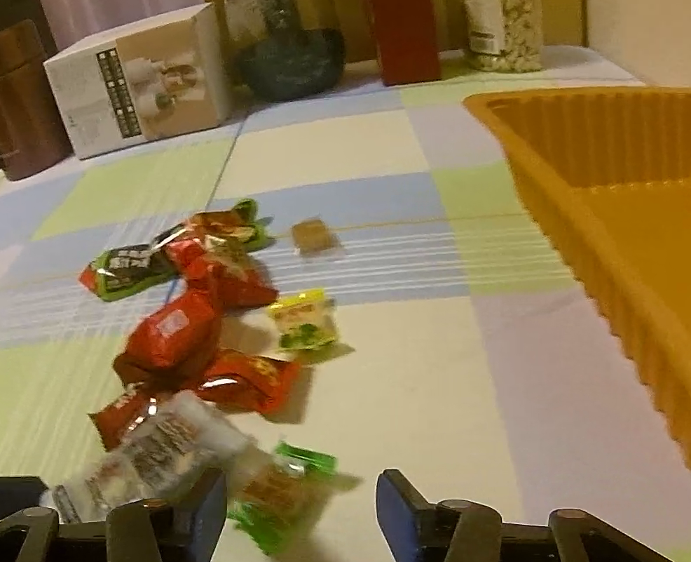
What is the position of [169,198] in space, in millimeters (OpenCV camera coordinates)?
(-150, -74, 433)

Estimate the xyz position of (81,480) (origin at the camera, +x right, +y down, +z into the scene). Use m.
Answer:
(-0.105, 0.077, 0.180)

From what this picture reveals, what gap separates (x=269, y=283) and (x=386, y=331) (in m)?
0.082

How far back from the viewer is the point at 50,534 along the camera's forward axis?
7.1 cm

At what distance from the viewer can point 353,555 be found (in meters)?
0.164

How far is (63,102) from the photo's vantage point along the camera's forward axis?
1.718 ft

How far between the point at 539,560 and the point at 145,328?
0.200m

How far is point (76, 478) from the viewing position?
0.595 feet

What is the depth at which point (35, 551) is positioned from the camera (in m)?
0.065

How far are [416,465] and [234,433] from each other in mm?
71

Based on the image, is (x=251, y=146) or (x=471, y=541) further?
(x=251, y=146)

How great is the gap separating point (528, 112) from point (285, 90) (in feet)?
1.088

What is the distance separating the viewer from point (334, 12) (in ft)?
1.808

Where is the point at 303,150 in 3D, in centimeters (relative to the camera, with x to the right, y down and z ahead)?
(-3.6, -11.6, 45.6)

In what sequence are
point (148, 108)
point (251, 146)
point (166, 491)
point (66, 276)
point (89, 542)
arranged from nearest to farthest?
1. point (89, 542)
2. point (166, 491)
3. point (66, 276)
4. point (251, 146)
5. point (148, 108)

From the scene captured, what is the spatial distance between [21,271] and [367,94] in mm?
391

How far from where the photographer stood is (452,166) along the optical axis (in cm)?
38.6

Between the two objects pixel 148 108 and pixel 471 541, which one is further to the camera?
pixel 148 108

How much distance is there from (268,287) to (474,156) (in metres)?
0.206

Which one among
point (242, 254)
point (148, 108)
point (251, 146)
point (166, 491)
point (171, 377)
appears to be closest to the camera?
point (166, 491)

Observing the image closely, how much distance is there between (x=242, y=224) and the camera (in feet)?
1.118

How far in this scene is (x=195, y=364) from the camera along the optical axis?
0.233 meters

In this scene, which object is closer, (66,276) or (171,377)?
(171,377)
